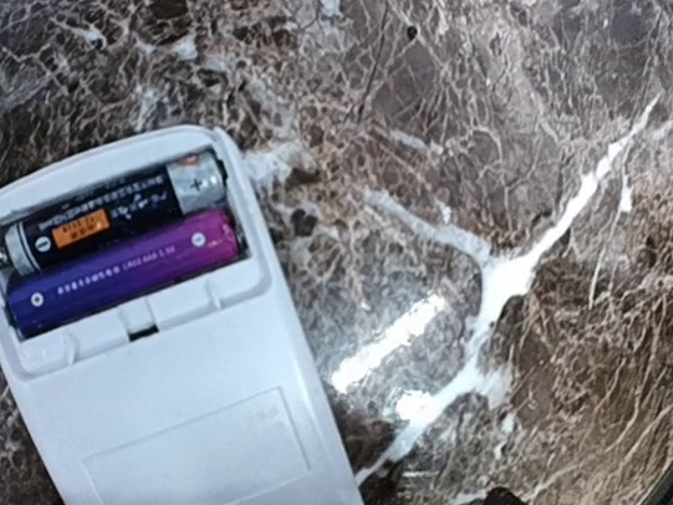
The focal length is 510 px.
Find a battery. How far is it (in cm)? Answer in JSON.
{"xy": [146, 200], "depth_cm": 8.8}
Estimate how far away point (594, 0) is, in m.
0.130
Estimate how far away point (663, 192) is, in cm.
13.5
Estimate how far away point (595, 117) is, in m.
0.128
